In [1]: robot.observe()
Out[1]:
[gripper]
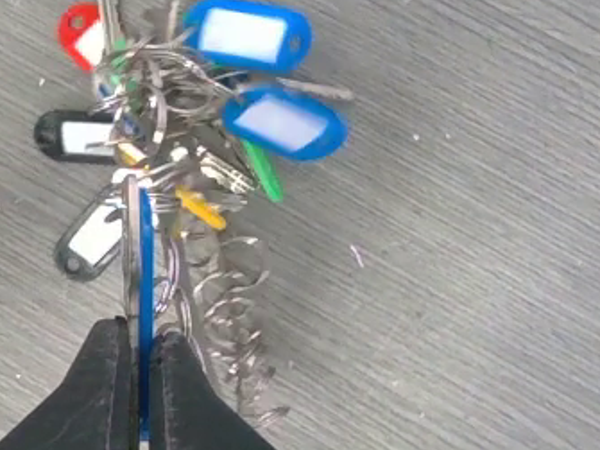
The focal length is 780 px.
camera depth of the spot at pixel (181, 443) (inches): 3.4
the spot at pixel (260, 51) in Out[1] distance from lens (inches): 10.8
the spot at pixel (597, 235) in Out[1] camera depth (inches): 12.6
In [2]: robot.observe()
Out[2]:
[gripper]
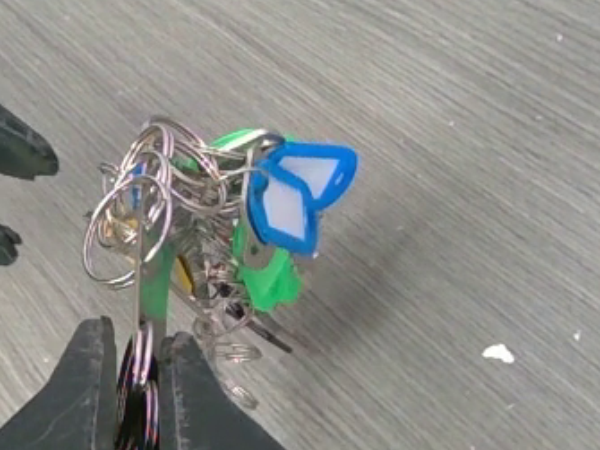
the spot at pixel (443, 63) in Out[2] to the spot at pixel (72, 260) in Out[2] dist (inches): 7.7
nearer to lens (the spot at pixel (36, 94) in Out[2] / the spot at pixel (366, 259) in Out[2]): spot at pixel (366, 259) in Out[2]
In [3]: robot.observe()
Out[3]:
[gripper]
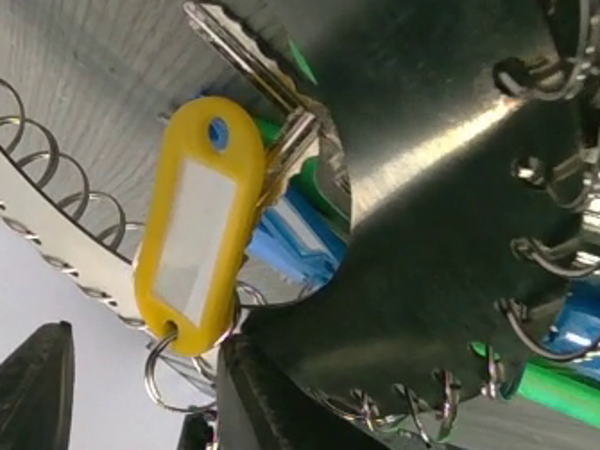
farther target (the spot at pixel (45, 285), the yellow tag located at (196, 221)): spot at pixel (45, 285)
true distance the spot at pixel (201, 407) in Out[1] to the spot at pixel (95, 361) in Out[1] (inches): 1.0
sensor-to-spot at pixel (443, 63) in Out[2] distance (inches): 13.8
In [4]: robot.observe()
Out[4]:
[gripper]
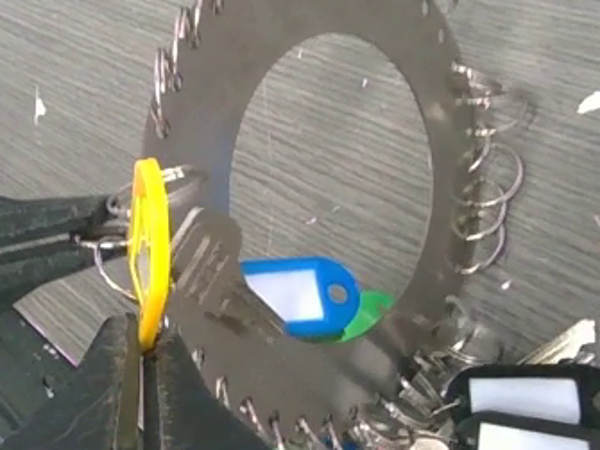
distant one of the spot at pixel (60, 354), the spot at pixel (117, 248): spot at pixel (60, 354)
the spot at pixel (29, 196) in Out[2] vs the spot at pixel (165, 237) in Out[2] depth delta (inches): 9.5
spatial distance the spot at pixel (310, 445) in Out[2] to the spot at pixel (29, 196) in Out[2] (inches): 7.8
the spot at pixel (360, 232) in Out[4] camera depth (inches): 11.6
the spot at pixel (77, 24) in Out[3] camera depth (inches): 6.2
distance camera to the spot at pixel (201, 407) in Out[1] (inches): 3.9
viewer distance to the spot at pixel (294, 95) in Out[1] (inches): 11.4
